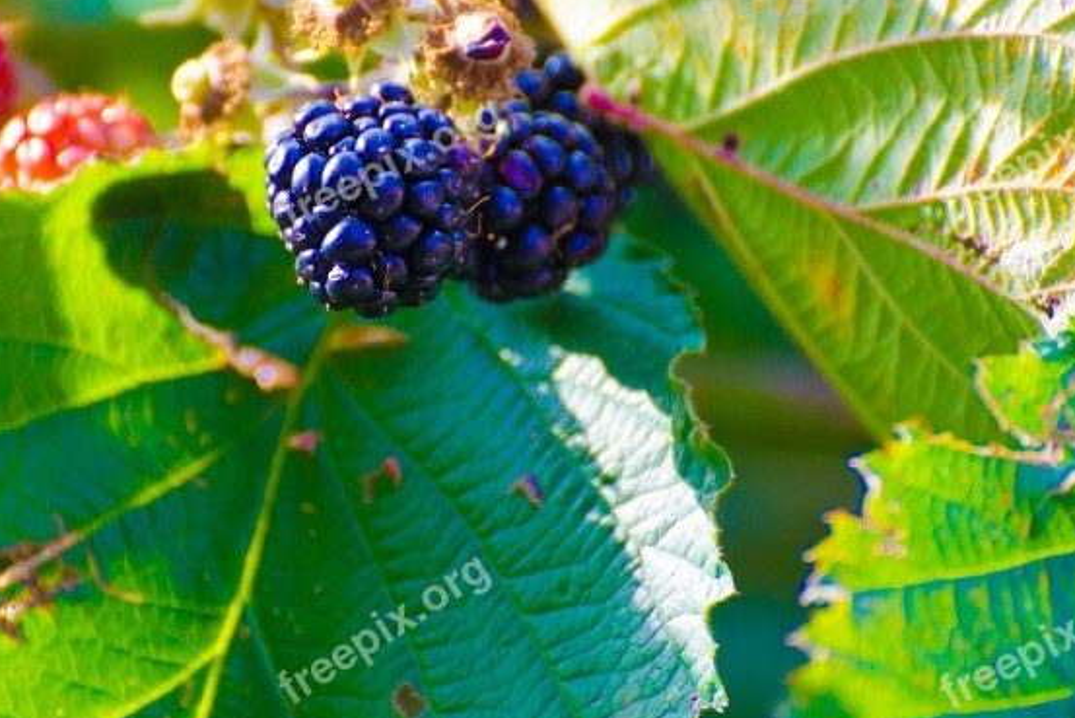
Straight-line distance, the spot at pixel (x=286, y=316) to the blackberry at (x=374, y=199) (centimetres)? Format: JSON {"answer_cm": 3.8}
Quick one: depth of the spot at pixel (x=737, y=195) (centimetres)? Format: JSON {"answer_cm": 22.0}
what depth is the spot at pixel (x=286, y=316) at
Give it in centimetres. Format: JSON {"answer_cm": 22.6}
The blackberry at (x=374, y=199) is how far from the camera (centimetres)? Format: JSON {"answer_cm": 19.1}
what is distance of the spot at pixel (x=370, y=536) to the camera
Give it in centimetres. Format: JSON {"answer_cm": 21.7}
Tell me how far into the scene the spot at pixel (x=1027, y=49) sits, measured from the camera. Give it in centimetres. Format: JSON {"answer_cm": 20.4}
